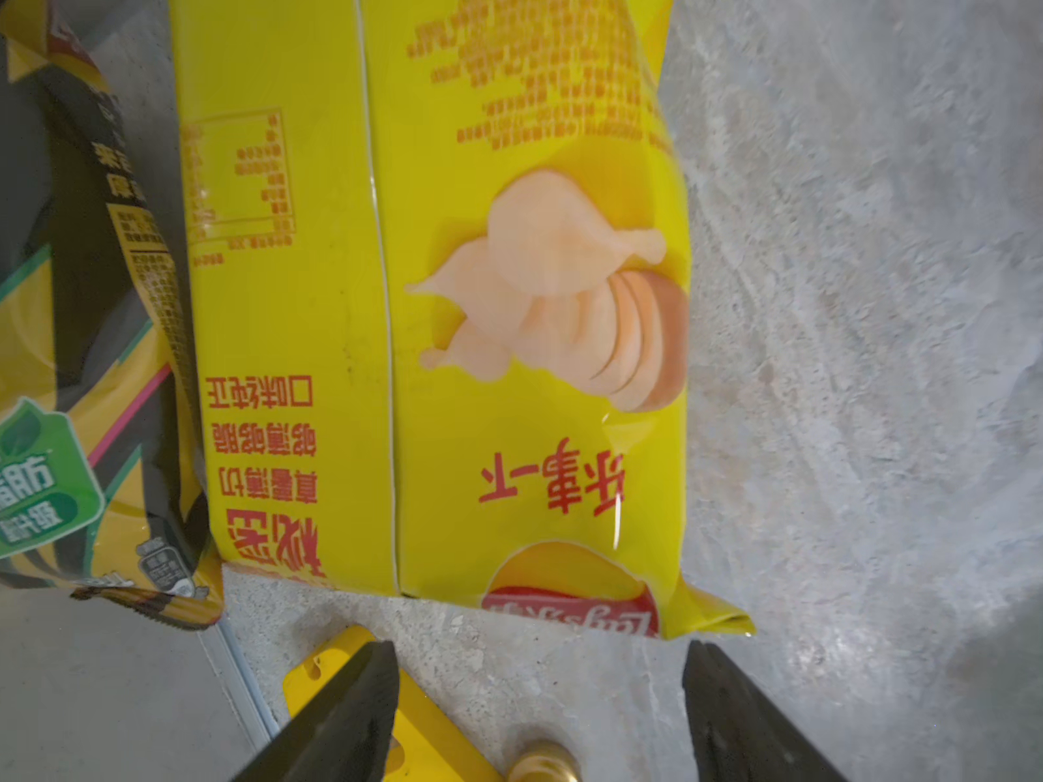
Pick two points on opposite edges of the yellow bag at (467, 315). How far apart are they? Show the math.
True size ≈ 11.7 cm
Endpoints: (196, 336), (687, 299)
Size in pixels = √((687 - 196)² + (336 - 299)²) = 492 px
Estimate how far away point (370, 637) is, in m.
0.181
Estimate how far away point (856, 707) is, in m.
0.155
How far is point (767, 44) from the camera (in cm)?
13.8
